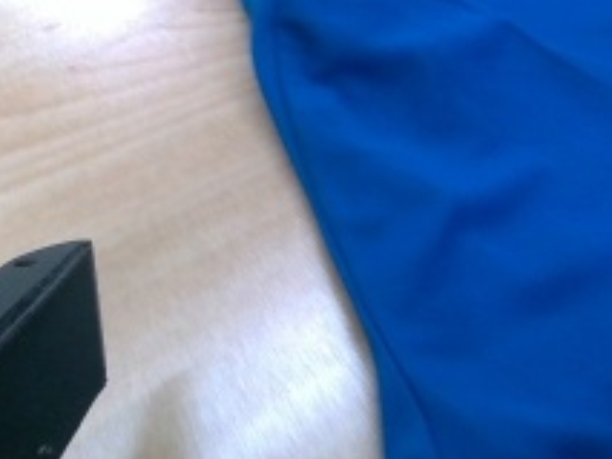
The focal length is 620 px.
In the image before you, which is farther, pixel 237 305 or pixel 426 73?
pixel 426 73

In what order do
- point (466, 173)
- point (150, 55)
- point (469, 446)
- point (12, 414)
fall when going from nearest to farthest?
1. point (12, 414)
2. point (469, 446)
3. point (466, 173)
4. point (150, 55)

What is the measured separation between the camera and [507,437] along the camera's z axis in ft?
0.38

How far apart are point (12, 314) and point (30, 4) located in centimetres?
13.8

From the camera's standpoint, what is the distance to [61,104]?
15.9 centimetres

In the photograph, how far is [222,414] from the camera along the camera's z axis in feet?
0.39

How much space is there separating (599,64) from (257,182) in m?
0.10

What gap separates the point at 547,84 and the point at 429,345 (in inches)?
3.12

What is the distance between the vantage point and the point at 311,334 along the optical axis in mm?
128

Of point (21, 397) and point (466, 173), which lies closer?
point (21, 397)

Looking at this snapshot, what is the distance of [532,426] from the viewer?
11.7 cm

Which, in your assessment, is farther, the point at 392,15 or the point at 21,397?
the point at 392,15

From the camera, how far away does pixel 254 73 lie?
0.538ft

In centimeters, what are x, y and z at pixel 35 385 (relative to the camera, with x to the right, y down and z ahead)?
(-3.3, 1.9, 7.5)

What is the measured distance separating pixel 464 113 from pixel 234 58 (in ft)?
0.20

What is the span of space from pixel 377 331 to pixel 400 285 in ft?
0.04

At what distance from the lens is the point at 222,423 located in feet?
0.39

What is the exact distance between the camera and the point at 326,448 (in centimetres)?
11.6

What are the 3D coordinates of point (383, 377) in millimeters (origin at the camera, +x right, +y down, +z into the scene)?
(15, 29, 122)

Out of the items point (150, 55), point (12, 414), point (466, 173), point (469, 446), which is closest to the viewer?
point (12, 414)

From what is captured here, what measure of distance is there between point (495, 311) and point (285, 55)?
0.276ft

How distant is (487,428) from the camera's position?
0.12m

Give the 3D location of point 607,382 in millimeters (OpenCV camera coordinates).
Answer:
(59, 30, 121)
